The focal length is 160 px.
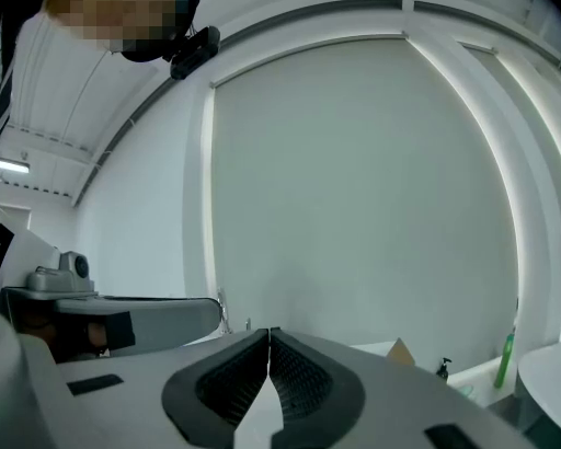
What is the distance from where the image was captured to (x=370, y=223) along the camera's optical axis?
0.619 metres

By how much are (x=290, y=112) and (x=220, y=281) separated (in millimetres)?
993

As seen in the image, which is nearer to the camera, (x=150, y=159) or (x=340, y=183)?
(x=340, y=183)

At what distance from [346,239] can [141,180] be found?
1292 mm

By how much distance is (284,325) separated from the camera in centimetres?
63.8

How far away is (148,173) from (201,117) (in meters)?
0.509

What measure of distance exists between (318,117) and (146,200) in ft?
3.574

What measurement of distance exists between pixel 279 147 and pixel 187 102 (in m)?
0.773

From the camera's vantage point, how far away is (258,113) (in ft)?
3.025

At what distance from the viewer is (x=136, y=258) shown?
31.08 inches

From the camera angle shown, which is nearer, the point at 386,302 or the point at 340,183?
the point at 386,302

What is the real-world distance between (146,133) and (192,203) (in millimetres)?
987

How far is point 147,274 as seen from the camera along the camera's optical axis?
72.6 cm

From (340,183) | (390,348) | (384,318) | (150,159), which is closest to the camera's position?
(390,348)

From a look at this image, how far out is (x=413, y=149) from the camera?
0.611 meters

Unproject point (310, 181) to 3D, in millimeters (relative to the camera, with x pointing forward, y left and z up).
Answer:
(734, -135, 195)

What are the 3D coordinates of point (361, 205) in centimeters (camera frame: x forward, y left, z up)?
(64.6, -32.8, 8.2)

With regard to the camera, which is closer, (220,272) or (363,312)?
(363,312)

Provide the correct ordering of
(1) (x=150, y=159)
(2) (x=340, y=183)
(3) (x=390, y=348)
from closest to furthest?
(3) (x=390, y=348) < (2) (x=340, y=183) < (1) (x=150, y=159)

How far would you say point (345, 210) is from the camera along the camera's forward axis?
0.662 meters

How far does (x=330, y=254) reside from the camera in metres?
0.646

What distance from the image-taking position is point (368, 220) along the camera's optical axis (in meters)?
0.624

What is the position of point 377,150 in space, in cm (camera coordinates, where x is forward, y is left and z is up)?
(66.3, -43.0, 33.5)
